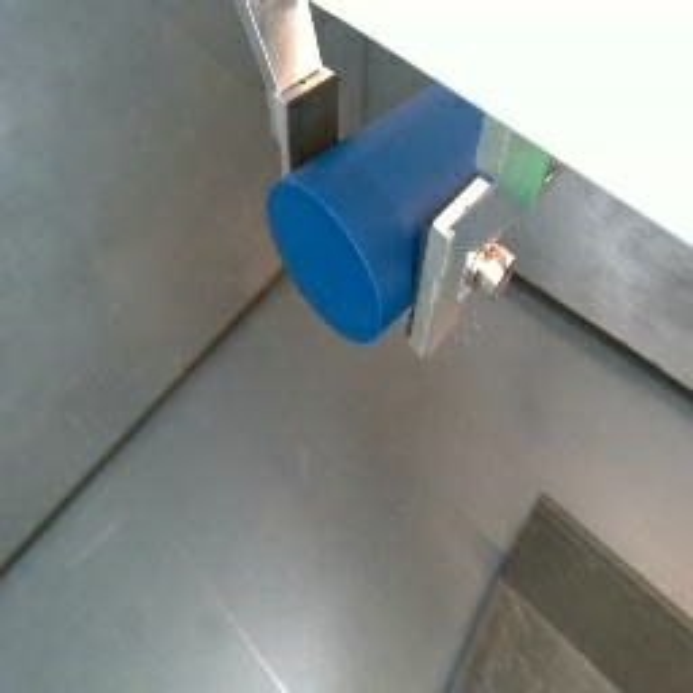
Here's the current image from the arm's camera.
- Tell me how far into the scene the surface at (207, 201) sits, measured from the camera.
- The surface at (207, 201) sits about 0.285 metres away.
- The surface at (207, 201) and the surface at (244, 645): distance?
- It's about 0.205 metres.
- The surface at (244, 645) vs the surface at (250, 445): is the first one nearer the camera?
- Yes
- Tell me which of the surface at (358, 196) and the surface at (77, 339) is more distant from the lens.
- Probably the surface at (77, 339).
